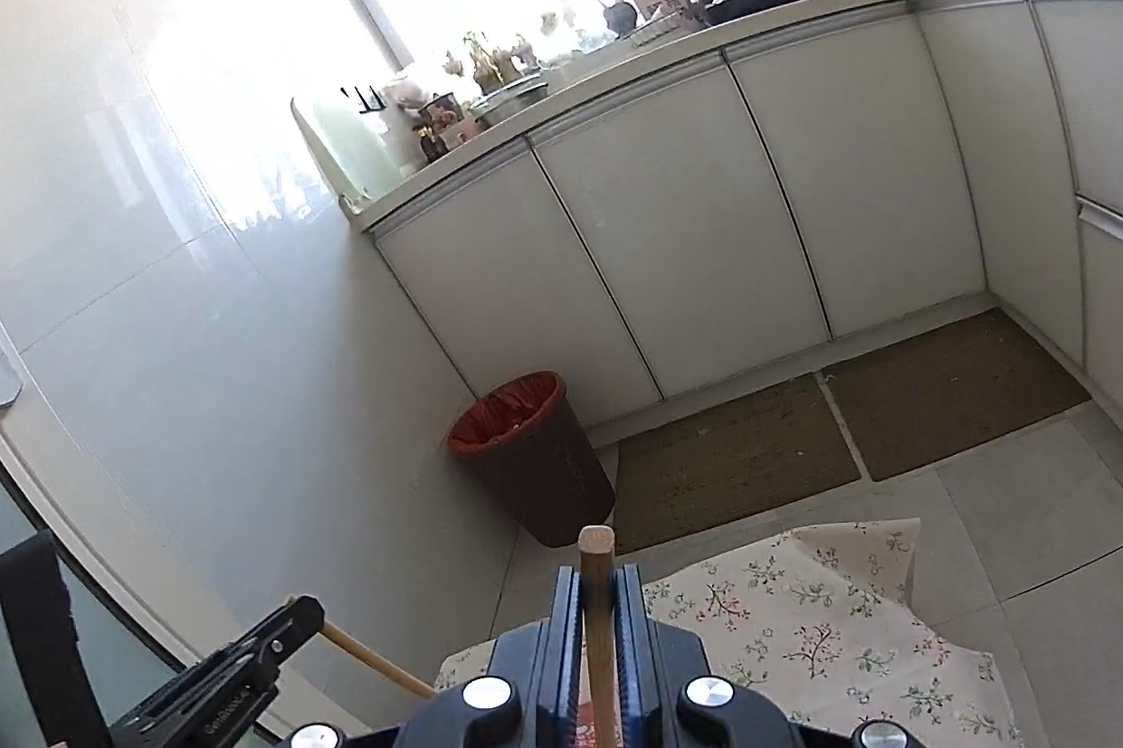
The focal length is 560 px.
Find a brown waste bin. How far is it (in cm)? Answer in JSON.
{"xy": [519, 436], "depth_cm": 98.5}
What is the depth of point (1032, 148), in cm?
57.0
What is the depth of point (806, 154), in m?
0.886
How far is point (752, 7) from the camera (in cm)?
82.3
